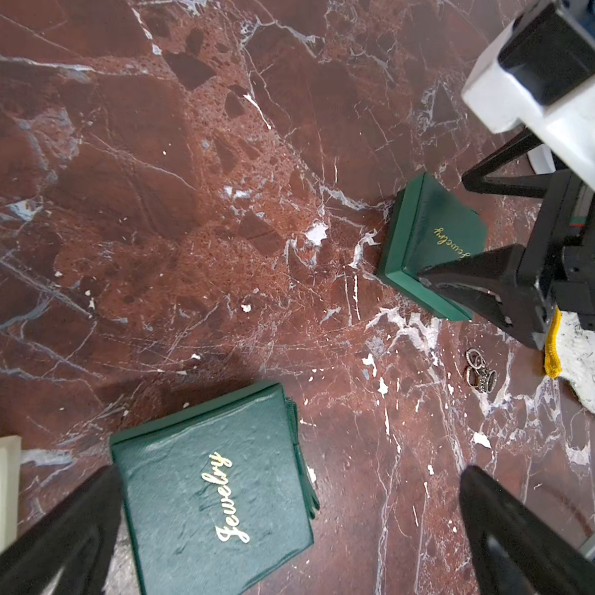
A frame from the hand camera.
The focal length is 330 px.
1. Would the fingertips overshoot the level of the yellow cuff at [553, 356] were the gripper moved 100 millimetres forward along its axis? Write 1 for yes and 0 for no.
0
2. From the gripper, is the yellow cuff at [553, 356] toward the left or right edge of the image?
Right
